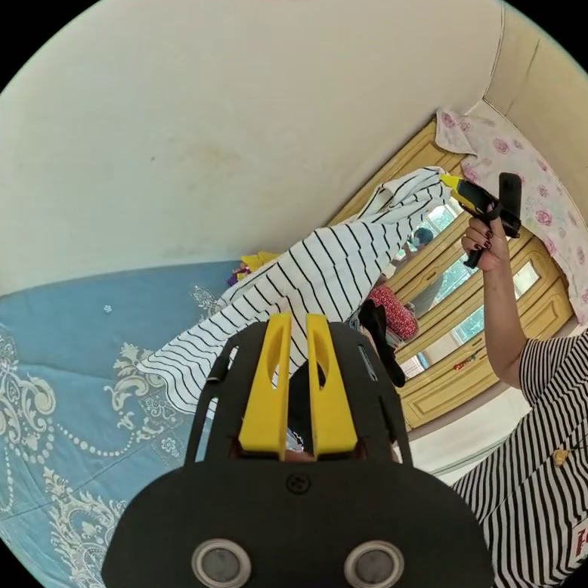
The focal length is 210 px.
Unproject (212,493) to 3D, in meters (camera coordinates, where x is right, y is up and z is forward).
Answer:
(-0.022, -0.051, 0.037)

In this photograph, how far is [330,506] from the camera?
35 millimetres

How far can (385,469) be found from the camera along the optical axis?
0.042m

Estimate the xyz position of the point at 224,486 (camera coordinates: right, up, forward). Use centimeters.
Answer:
(-1.9, -4.9, 3.9)

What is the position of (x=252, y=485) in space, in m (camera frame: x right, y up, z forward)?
(-0.011, -0.049, 0.040)

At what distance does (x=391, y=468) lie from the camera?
0.042 m

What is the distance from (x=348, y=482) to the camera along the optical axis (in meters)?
0.040

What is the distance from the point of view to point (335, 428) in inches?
2.38

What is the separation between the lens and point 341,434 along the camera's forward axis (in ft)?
0.192

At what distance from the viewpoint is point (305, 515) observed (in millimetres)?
33

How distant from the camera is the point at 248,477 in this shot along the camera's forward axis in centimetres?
4.2

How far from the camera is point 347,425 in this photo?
0.061 m
